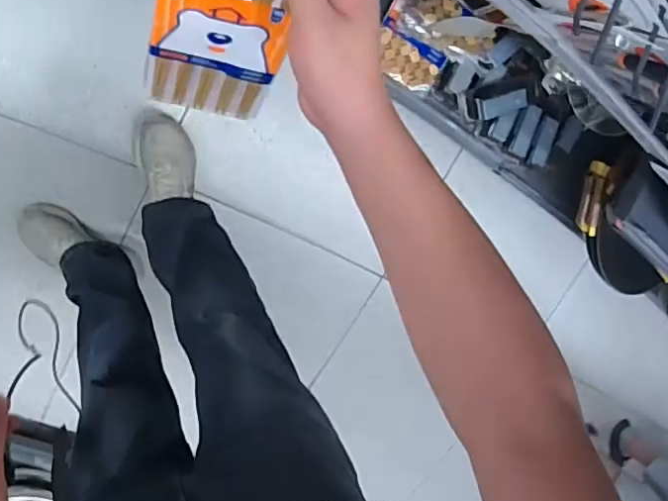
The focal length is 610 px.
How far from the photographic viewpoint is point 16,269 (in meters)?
1.086

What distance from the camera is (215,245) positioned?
3.284 feet

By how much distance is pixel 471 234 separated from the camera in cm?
38.1

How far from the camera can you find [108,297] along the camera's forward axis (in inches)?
37.62

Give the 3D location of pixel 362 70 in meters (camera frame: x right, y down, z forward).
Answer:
(0.021, -0.112, 0.370)

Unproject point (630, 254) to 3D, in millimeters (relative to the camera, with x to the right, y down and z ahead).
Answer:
(689, -13, 1287)

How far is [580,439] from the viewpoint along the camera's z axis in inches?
13.25

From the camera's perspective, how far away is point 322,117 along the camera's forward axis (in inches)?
15.40

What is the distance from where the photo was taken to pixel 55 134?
104.9 centimetres

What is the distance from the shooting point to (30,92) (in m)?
1.010

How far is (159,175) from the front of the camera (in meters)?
1.115
